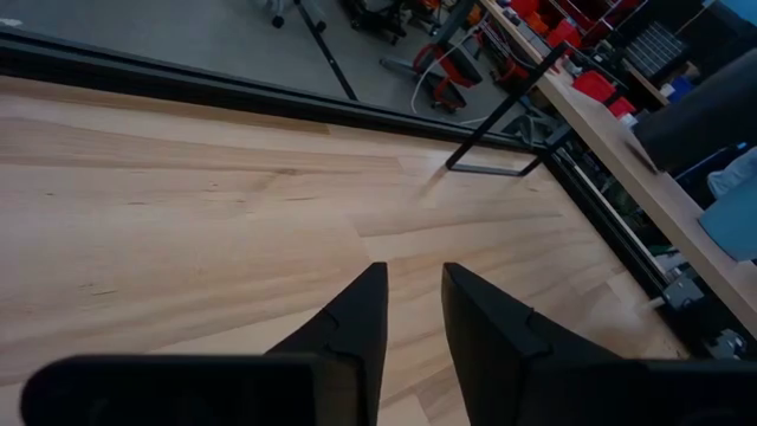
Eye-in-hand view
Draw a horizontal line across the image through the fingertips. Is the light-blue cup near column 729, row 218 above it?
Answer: Yes.
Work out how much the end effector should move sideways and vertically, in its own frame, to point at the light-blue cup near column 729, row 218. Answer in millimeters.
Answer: 313 mm right; 66 mm down.
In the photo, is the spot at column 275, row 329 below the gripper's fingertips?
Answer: Yes.
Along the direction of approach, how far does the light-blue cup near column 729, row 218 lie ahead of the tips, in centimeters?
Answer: 23.5 cm.
